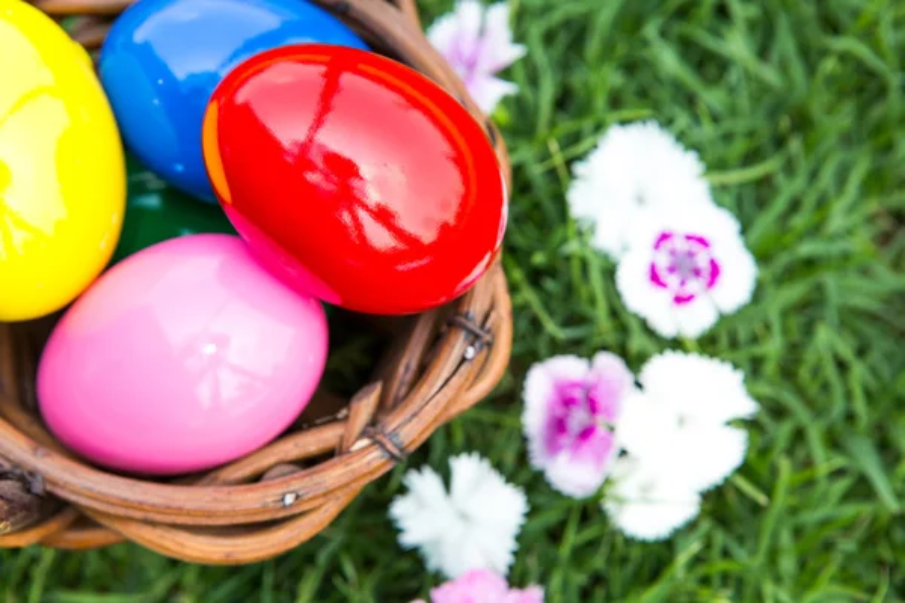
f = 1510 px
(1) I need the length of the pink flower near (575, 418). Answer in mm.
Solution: roughly 30 mm
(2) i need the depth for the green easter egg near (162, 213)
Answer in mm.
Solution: roughly 318 mm
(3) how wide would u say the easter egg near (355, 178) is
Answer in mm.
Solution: roughly 46 mm
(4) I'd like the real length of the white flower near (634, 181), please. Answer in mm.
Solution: roughly 31 mm
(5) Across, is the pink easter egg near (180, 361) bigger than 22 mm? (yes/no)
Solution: yes
